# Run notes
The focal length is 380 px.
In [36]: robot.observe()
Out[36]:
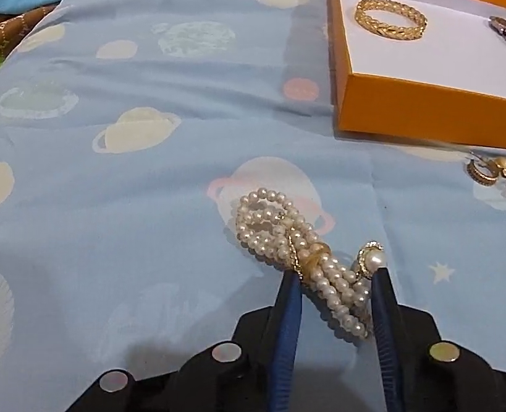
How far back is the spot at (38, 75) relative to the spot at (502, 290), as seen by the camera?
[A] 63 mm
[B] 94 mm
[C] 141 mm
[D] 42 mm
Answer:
B
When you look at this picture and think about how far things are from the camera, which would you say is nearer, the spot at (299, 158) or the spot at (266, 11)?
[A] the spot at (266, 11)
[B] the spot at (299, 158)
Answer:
B
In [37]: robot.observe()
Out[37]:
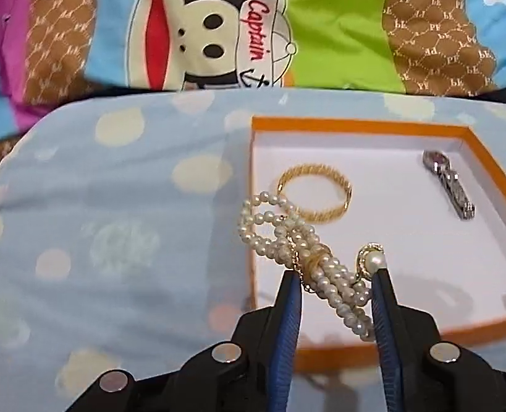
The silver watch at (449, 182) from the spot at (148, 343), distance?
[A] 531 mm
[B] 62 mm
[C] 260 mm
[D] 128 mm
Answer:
C
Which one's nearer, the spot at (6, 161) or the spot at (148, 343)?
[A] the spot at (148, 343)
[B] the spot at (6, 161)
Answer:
A
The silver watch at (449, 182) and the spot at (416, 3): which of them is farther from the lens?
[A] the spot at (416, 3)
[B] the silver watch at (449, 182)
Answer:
A
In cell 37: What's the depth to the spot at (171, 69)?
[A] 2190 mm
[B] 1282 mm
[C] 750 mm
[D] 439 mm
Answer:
D
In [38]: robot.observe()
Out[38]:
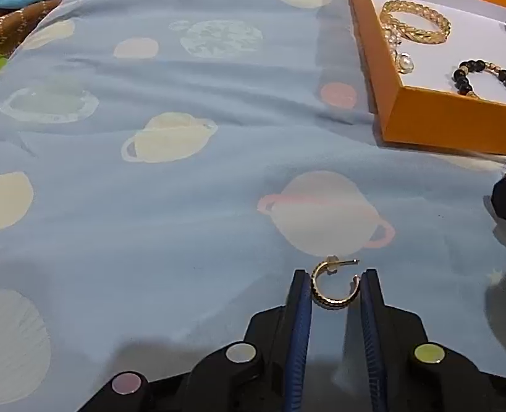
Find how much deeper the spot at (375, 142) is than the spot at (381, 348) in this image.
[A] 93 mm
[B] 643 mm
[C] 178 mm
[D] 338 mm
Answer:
A
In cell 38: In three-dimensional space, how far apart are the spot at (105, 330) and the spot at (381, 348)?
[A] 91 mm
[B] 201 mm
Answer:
A
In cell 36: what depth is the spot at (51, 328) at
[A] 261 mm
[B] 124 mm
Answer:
B
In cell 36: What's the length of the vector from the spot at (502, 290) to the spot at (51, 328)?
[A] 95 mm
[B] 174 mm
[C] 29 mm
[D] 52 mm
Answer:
B
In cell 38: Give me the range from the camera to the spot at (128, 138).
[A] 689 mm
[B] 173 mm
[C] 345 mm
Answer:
B
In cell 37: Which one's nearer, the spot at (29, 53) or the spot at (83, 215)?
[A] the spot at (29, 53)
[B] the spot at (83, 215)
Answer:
B
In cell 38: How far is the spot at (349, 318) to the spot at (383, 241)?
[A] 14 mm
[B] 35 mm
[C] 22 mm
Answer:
B
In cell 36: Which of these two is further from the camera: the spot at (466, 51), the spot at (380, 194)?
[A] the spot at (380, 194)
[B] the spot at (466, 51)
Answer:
B
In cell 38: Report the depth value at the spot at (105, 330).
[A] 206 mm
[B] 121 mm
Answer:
B
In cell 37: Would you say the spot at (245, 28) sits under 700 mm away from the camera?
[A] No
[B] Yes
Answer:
B
